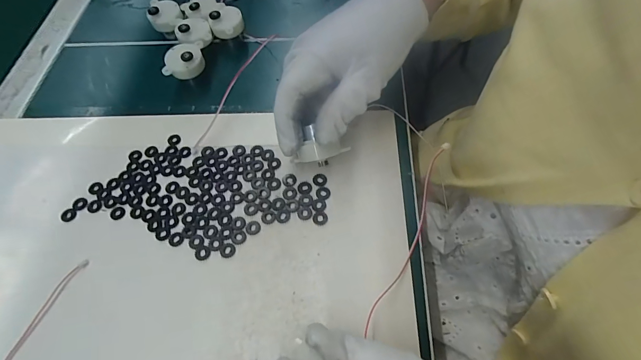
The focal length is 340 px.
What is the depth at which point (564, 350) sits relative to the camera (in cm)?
20.8

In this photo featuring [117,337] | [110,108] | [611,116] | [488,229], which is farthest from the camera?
[110,108]

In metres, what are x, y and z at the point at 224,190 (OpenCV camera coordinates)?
(-0.073, 0.008, 0.261)

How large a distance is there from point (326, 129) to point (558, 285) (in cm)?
16.6

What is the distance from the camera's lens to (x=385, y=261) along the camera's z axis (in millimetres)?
231

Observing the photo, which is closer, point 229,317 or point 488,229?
point 229,317

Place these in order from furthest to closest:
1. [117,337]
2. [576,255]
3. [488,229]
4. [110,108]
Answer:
1. [110,108]
2. [488,229]
3. [117,337]
4. [576,255]

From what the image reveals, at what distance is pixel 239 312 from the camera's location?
21.9 centimetres

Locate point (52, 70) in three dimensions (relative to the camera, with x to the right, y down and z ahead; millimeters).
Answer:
(-266, -109, 338)

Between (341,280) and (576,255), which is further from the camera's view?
(341,280)

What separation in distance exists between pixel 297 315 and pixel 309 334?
44 millimetres

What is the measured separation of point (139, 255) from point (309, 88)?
16.6 centimetres

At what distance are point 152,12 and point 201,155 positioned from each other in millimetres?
163

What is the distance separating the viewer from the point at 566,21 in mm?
183

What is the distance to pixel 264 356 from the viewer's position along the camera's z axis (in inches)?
8.10

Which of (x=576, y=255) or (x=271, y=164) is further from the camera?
(x=271, y=164)

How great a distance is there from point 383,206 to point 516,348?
0.150m

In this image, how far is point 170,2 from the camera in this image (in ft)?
1.113

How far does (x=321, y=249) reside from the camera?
0.234 m

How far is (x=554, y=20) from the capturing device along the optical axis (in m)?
0.190

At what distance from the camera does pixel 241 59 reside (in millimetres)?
338

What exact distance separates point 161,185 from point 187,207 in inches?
1.23

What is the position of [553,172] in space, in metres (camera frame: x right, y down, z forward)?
(0.128, -0.004, 0.187)
